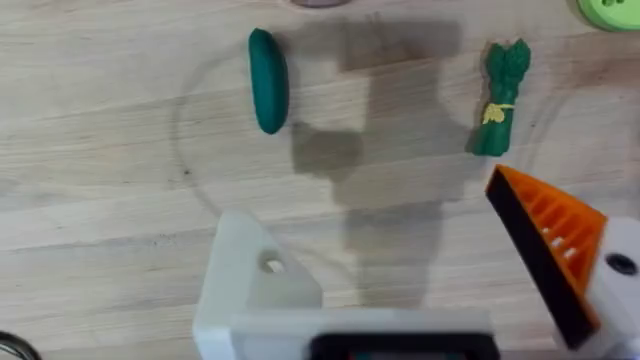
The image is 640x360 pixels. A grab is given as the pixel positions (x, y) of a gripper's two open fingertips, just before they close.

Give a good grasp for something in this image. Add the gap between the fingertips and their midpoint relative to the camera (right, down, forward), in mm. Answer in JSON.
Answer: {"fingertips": [[472, 99], [520, 102]], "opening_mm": 44, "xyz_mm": [167, -77, 339]}

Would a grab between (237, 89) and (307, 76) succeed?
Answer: Yes

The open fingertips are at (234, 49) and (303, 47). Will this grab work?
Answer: Yes

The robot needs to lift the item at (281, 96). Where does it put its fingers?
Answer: [[244, 86], [299, 82]]

